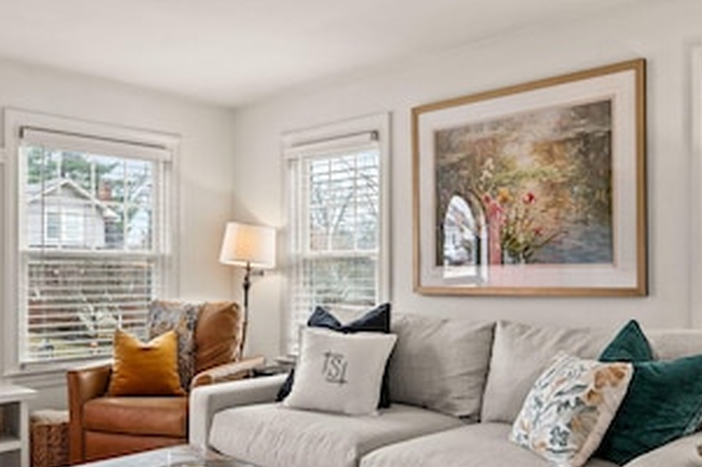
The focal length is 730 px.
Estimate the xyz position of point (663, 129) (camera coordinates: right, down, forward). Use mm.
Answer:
(1357, -446, 3218)

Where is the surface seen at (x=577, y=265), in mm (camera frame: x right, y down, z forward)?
(1066, 153, 3453)

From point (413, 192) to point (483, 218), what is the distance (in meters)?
0.50

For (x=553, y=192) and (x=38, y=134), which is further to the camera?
(x=38, y=134)

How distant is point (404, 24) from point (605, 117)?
108 cm

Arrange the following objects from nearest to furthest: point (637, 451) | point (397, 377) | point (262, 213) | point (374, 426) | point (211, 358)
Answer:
point (637, 451) < point (374, 426) < point (397, 377) < point (211, 358) < point (262, 213)

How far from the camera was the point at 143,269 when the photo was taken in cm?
492

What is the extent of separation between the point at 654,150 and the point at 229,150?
3.12 meters

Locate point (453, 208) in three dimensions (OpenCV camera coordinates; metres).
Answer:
(0.56, -0.13, 3.99)

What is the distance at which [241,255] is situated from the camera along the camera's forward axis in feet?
15.6

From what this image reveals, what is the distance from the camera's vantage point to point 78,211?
4621 millimetres

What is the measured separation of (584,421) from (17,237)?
11.1 feet

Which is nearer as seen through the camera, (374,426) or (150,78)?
(374,426)

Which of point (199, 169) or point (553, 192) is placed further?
point (199, 169)

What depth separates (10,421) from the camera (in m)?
4.05

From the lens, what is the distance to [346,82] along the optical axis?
4629 millimetres

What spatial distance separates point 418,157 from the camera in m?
4.16

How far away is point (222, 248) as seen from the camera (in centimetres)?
504

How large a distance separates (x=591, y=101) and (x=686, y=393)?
155 centimetres

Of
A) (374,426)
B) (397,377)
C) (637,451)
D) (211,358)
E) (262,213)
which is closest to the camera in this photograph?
(637,451)

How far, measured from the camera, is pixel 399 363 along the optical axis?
3575mm

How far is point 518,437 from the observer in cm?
264

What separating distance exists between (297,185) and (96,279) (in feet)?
4.71
